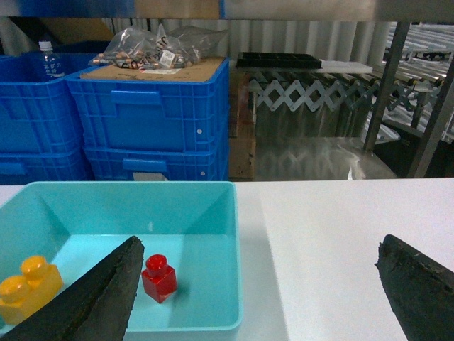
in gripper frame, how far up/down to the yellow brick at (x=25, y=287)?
The gripper should go 197 mm down.

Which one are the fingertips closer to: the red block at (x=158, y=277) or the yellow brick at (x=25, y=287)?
I'd say the red block.

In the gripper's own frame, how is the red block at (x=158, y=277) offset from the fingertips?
Move the gripper 101 mm left, 212 mm down and 165 mm forward.

